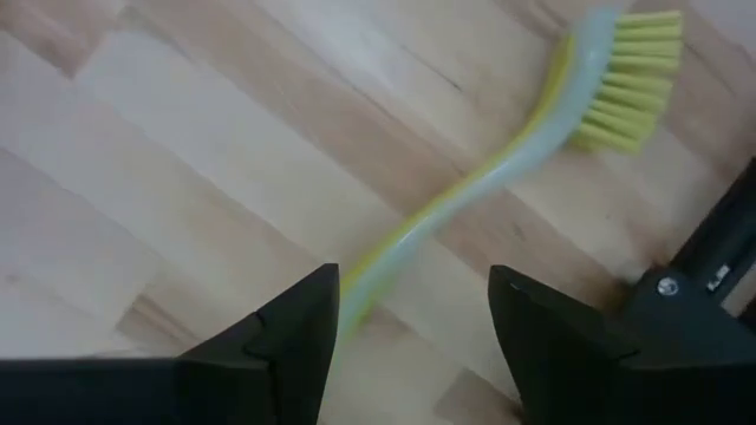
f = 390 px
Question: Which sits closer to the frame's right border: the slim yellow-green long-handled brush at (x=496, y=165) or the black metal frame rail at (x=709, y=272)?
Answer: The black metal frame rail.

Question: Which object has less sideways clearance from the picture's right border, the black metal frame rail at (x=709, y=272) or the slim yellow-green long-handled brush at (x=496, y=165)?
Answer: The black metal frame rail.

